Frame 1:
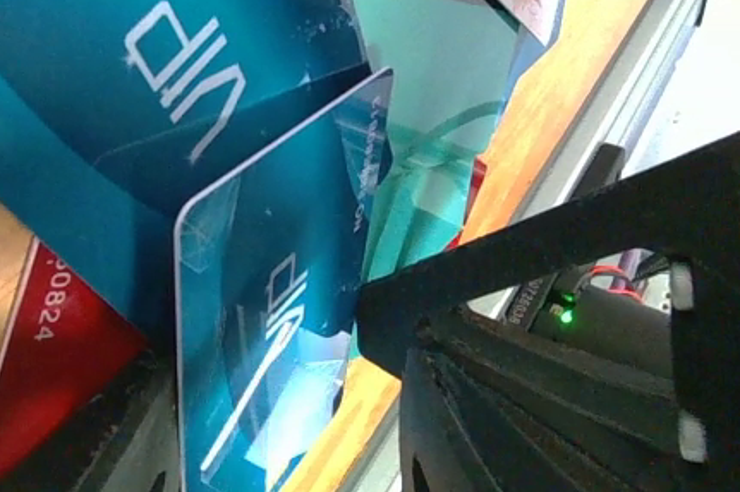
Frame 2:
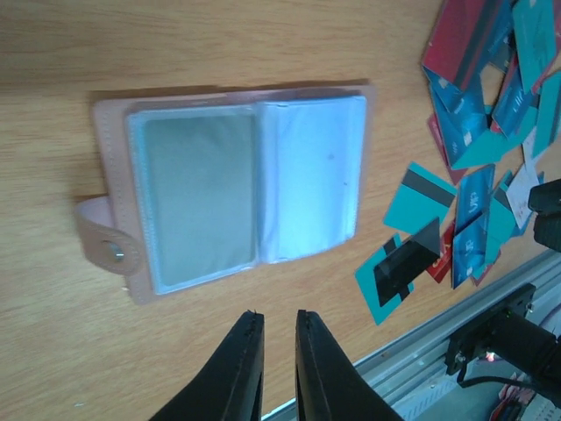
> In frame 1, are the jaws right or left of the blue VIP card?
Right.
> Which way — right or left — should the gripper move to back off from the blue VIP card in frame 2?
Left.
